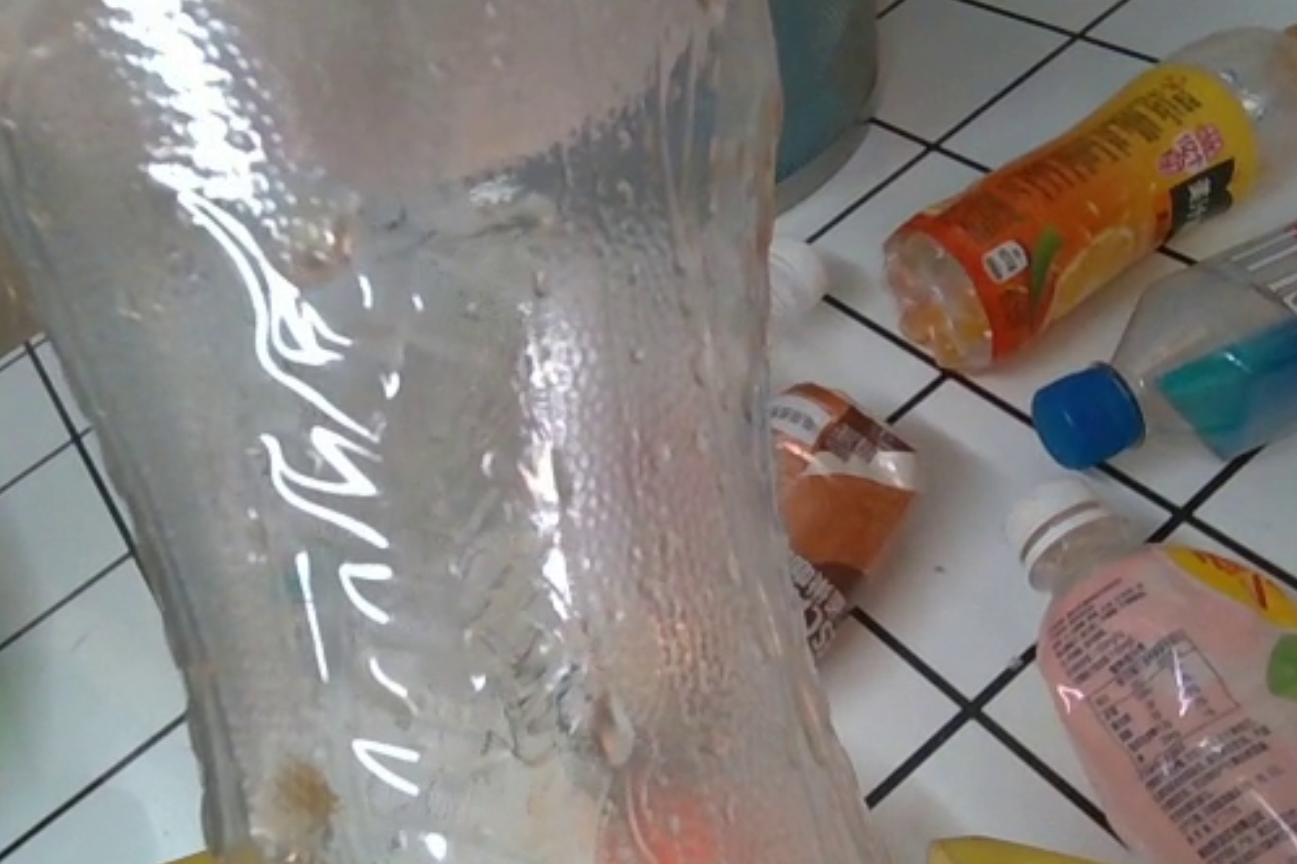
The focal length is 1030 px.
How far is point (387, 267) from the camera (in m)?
0.070
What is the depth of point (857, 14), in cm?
44.2
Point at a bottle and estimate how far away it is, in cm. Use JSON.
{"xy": [987, 267], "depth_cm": 35.1}
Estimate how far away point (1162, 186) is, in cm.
36.4
